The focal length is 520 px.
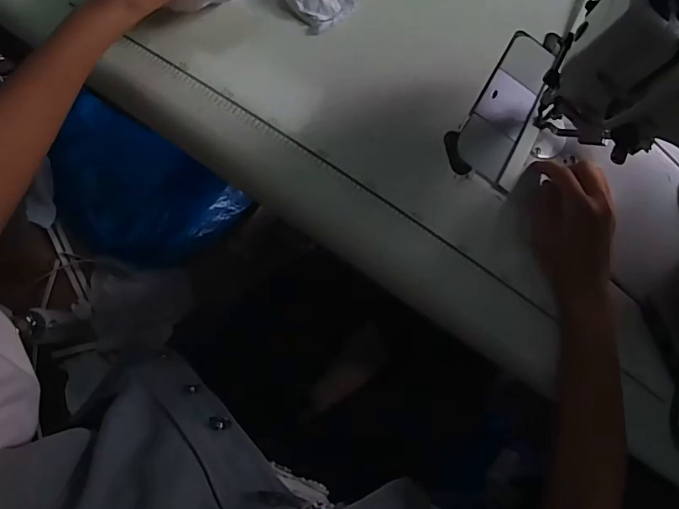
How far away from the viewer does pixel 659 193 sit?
0.49 metres

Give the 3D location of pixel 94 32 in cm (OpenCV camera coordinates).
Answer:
(-18.1, -16.5, 32.7)

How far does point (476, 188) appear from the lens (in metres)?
0.46

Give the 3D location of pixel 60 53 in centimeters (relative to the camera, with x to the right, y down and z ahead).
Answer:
(-20.0, -14.4, 31.1)

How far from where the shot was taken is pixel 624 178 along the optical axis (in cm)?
48.7

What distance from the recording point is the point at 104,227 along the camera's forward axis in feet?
3.38

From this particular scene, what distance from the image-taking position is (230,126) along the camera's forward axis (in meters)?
0.43

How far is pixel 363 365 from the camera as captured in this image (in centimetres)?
64.3

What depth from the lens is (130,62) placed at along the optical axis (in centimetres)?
42.5

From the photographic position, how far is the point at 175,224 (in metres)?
1.02

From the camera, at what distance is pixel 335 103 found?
44.6cm

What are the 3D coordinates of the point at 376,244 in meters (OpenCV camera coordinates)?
(0.032, -0.009, 0.446)
